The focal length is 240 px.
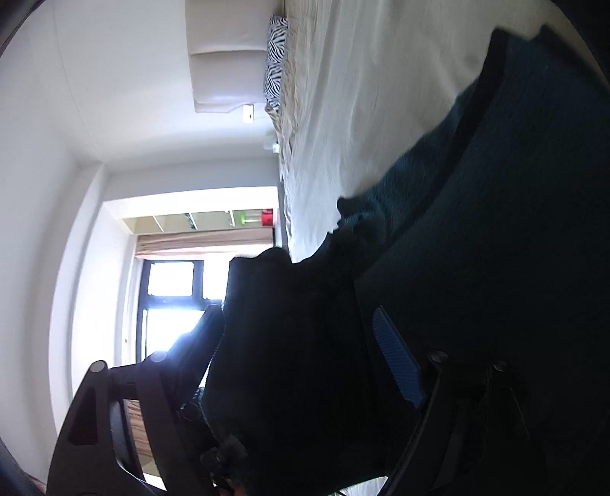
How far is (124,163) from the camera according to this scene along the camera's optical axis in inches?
80.45

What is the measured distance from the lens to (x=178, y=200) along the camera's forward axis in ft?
7.35

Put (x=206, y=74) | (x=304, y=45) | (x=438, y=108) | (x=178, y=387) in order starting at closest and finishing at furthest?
1. (x=178, y=387)
2. (x=438, y=108)
3. (x=304, y=45)
4. (x=206, y=74)

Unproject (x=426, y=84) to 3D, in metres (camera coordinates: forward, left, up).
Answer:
(0.111, -0.084, 0.108)

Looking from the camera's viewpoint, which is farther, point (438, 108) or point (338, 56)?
point (338, 56)

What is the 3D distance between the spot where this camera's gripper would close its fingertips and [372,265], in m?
0.09

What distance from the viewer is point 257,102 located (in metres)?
1.60

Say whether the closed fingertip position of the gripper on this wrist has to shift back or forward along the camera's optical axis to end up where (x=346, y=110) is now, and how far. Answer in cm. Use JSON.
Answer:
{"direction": "forward", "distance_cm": 13.3}

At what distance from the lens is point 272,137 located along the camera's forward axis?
2166mm

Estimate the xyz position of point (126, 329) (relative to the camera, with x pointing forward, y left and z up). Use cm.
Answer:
(224.1, 215.1, -100.8)

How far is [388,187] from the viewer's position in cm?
17.6

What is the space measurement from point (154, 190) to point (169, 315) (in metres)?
1.63

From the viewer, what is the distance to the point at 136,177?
2.16 metres

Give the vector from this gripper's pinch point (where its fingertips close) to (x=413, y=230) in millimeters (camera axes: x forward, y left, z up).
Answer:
(15, -75, 48)

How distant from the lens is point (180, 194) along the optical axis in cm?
215.6

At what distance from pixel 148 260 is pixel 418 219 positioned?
363.3 centimetres

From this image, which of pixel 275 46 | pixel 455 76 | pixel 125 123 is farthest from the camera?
pixel 125 123

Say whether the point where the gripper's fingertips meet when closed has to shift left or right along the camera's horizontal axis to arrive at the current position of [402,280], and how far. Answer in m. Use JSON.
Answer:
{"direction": "right", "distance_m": 0.072}

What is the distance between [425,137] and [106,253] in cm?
307.5

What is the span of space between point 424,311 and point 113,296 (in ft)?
10.26

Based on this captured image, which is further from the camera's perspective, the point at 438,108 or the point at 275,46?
the point at 275,46

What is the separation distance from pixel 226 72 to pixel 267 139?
94.0 cm

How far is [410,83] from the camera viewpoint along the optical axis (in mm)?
127

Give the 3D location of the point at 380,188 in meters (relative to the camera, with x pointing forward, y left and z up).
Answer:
(0.189, -0.070, 0.051)

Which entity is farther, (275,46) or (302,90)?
(275,46)

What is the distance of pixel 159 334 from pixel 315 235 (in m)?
3.07

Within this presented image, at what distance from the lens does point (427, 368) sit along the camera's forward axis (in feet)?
0.21
